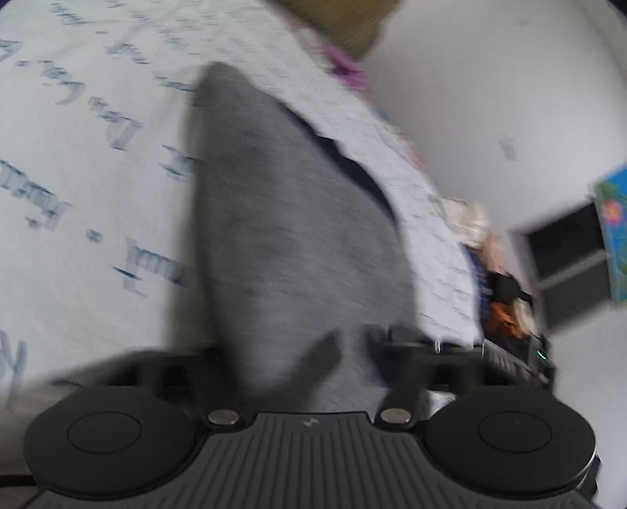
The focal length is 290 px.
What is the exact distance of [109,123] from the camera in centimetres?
11.2

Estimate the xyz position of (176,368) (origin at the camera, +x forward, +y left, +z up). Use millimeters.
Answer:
(81, 41, -34)

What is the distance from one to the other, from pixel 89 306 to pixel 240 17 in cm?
44.0

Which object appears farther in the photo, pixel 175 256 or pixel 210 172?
pixel 210 172

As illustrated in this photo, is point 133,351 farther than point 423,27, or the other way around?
point 423,27

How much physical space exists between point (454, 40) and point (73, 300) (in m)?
2.380

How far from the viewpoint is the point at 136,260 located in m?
0.107

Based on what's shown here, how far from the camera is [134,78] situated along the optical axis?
13.2 cm

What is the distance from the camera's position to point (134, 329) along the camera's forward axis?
0.317 feet

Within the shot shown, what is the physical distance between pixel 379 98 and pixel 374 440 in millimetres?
2203

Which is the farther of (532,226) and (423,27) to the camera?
(532,226)

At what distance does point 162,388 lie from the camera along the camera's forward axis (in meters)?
0.072

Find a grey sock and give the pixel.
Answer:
(290, 219)

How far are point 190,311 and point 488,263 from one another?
1191mm

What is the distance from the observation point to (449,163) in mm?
1843

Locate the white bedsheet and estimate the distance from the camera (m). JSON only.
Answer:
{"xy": [78, 176], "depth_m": 0.093}

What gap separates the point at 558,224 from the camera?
164.0 cm

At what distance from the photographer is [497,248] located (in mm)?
1111

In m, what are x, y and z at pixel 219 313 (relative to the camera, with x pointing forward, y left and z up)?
(0.118, 0.037, -0.022)
